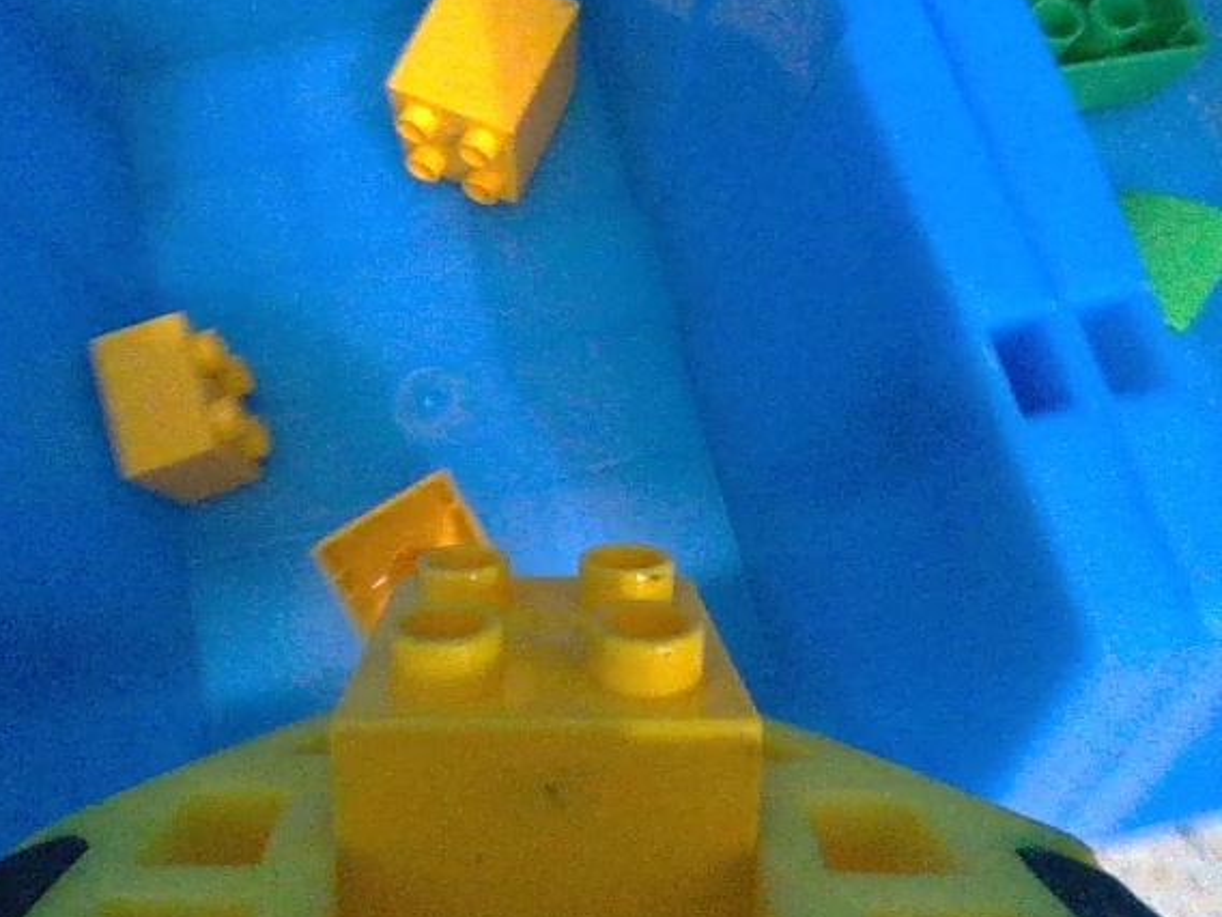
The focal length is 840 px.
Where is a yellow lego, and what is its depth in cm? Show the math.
Position in the image: (478, 87)
Opposite edges: (407, 44), (557, 119)
Span in the image = √((557 - 407)² + (119 - 44)²) = 168 px
True span ≈ 4.0 cm
Distance from the camera = focal length · true span / span in the image = 840 · 4.0 / 168 = 20.0 cm
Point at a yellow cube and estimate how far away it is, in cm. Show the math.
Position in the image: (549, 739)
Opposite edges: (334, 754), (762, 754)
Span in the image = 762 - 334 = 428 px
True span ≈ 3.0 cm
Distance from the camera = focal length · true span / span in the image = 840 · 3.0 / 428 = 5.9 cm
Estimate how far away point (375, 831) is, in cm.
5.8
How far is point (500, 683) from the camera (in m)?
0.06
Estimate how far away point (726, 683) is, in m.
0.06
